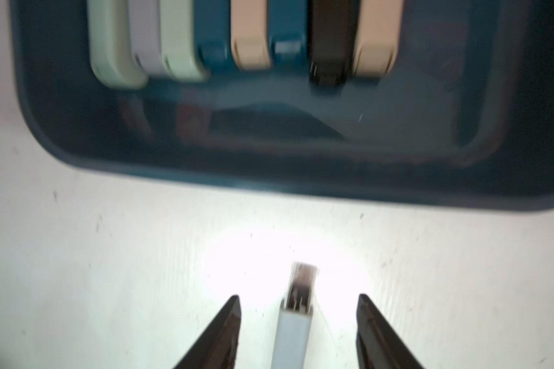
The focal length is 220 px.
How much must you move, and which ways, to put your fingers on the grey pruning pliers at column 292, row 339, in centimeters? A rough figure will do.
Left: 1 centimeter, down: 9 centimeters, forward: 4 centimeters
